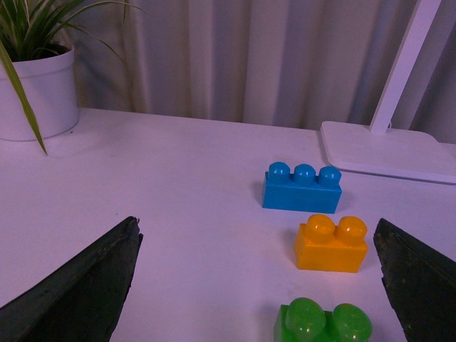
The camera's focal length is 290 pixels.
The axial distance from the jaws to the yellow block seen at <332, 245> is 5.2 inches.
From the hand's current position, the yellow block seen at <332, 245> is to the right.
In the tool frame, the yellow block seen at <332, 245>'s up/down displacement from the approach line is 5.4 inches down.
